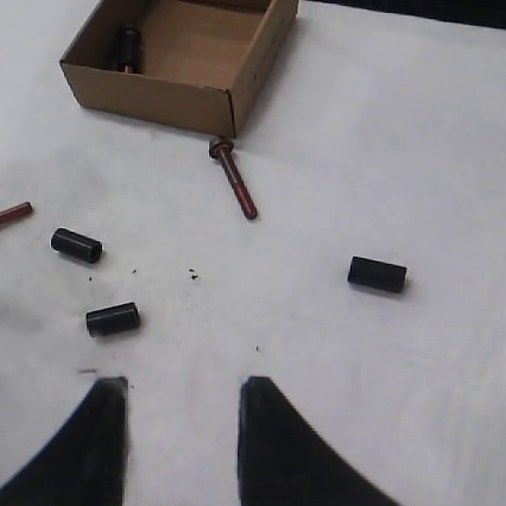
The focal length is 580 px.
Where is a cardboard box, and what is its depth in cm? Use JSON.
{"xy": [155, 100], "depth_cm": 46.9}
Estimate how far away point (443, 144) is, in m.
0.434
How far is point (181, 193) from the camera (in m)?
0.453
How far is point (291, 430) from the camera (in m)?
0.094
